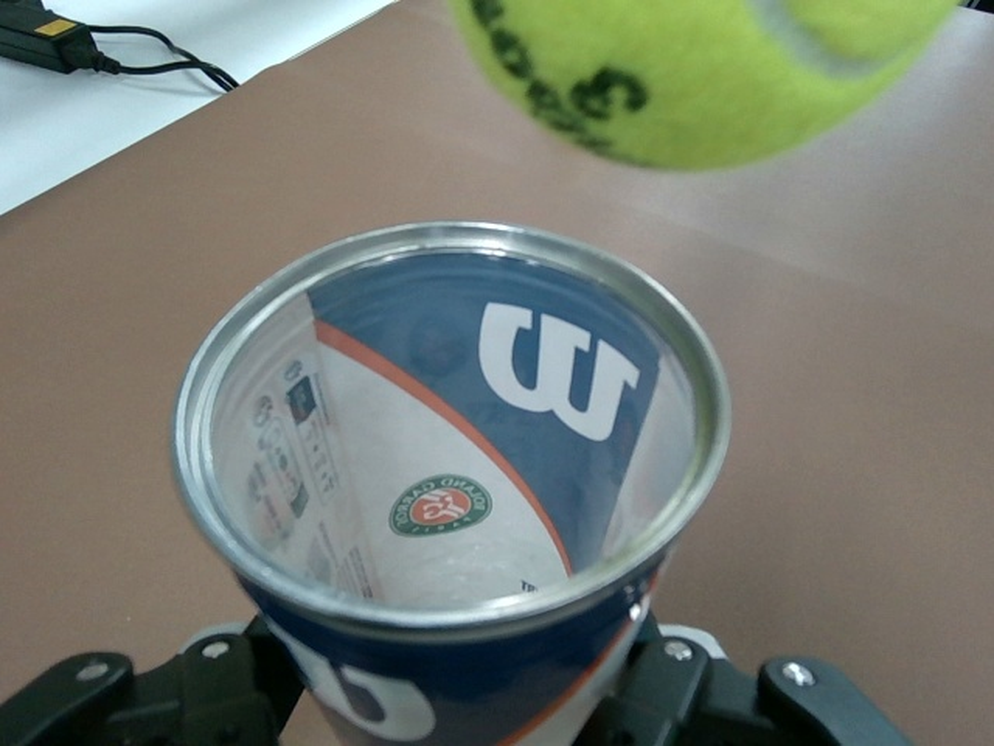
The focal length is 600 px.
Input: How do I reposition the tool tip sideways and up or down so it's aimed at the can at column 452, row 465? Answer in a sentence.
Output: Centering the claw on the can at column 452, row 465 means moving it 0.003 m left and 0.038 m up.
Input: Distance the end effector must still advance to come level with the can at column 452, row 465? Answer in a sentence.
Output: The can at column 452, row 465 lies ahead of the gripper tips, along the gripper axis, by 0.005 m.
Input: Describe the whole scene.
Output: An open can with a metal rim and a blue, white and orange label is held between black gripper fingers over a brown surface. A yellow-green tennis ball is partly visible at the top of the view. In the top left corner, a black device with cables lies on a white surface.
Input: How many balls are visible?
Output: There is one ball in view.
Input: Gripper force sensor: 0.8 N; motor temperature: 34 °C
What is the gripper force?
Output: It is 0.8 N.
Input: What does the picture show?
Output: A gripper holds an open, clear-walled can with a blue and white label, with a yellow-green tennis ball beyond it.
Input: distance left right from fingers to the ball at column 701, row 70? Answer in a sentence.
Output: The left-right offset of the ball at column 701, row 70 with respect to the end effector is 0.045 m right.
